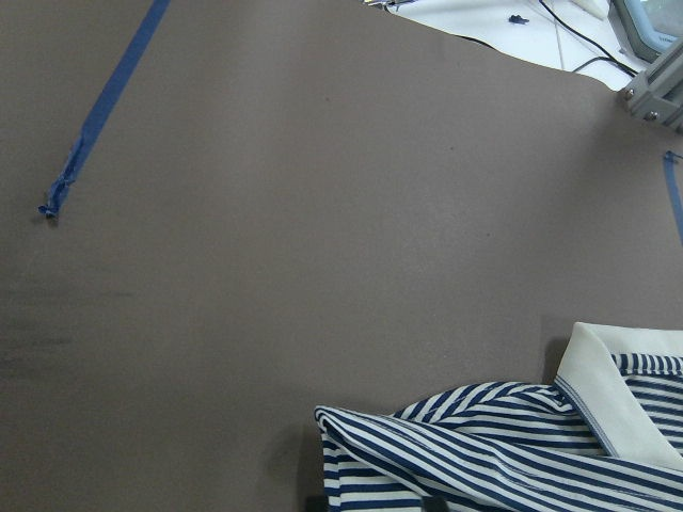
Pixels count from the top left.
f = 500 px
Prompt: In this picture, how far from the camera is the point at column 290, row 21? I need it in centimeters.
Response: 35.7 centimeters

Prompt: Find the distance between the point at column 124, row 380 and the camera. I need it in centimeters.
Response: 21.4 centimeters

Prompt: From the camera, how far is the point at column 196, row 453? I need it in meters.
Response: 0.208 meters

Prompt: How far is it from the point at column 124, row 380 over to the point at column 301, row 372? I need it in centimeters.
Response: 7.8 centimeters

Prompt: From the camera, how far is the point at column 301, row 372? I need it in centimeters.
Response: 23.7 centimeters

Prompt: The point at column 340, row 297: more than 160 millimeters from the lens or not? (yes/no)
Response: Yes

